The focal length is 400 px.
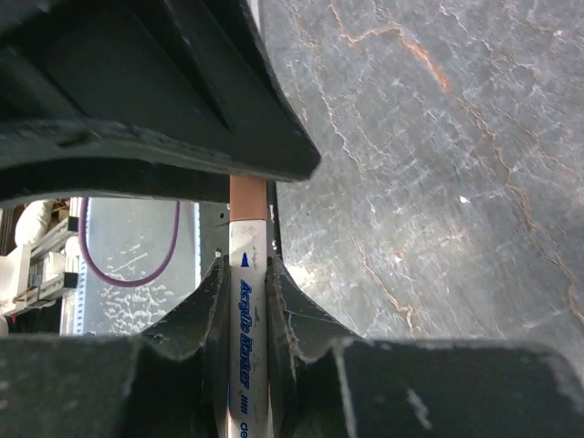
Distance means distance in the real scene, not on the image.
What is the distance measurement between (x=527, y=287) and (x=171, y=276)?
14.73 inches

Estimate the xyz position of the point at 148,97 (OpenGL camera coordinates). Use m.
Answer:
(-0.035, 0.030, -0.092)

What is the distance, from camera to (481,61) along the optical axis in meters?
0.27

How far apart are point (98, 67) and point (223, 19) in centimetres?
4.0

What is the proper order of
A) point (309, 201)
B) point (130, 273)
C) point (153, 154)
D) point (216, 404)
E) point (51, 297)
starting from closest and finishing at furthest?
point (216, 404), point (153, 154), point (309, 201), point (130, 273), point (51, 297)

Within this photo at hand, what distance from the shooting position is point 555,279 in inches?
8.79

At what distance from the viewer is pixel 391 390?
32mm

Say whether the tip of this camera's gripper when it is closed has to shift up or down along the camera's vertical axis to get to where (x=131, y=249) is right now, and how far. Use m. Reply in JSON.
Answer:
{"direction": "down", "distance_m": 0.028}

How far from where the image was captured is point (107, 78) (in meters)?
0.09

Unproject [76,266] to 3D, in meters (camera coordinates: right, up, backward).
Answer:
(-0.402, -0.089, -0.698)

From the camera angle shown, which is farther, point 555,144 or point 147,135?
point 555,144

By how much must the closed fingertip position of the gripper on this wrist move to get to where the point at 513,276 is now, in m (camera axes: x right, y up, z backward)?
(0.141, -0.016, -0.088)

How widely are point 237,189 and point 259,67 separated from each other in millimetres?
40

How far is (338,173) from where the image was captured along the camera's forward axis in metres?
0.33

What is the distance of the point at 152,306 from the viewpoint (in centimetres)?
49.3

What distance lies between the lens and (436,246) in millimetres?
269

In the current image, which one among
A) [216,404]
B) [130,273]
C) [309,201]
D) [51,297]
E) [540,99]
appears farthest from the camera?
[51,297]

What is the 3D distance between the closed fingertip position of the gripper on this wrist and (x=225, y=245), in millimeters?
265

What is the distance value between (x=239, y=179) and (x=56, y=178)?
59mm

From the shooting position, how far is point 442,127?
0.28m

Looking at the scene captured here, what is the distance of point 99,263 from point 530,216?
0.61m

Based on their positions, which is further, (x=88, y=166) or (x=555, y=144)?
(x=555, y=144)

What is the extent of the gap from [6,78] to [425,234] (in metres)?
0.25

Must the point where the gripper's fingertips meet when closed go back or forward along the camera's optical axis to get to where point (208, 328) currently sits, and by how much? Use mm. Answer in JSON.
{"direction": "back", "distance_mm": 68}

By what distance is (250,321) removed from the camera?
121mm

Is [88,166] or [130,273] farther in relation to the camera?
[130,273]

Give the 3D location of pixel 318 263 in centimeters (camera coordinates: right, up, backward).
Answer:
(2.1, -3.7, -33.1)
